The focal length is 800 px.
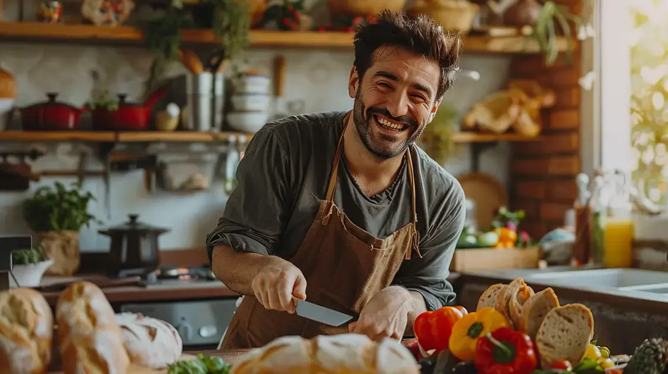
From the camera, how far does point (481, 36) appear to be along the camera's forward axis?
13.4 ft

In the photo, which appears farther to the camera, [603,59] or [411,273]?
[603,59]

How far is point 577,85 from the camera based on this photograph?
13.4 feet

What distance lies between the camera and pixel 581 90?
4070mm

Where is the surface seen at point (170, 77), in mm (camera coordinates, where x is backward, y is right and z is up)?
(-3971, -807, 541)

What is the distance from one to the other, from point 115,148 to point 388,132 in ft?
7.16

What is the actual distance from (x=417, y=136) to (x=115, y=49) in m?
2.28

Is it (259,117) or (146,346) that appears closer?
(146,346)

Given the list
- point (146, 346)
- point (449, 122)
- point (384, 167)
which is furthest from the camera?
point (449, 122)

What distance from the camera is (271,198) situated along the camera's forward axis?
207 centimetres

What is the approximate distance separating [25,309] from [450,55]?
4.15 ft

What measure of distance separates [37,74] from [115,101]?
0.39 meters

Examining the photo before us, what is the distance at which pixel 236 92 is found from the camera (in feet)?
12.6

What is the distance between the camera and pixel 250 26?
387 centimetres

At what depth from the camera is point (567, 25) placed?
3984mm

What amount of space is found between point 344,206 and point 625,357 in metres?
0.85

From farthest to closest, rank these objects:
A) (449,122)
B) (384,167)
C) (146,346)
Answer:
(449,122) → (384,167) → (146,346)

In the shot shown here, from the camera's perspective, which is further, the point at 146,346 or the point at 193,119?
the point at 193,119

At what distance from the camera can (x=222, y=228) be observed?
2.03 meters

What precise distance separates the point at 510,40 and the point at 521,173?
2.60 ft

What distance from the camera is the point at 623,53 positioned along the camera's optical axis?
3947mm

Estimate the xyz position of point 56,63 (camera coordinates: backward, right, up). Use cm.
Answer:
(-384, -132, 59)

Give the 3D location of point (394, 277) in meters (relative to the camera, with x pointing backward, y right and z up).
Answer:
(-2.28, 0.17, -0.26)
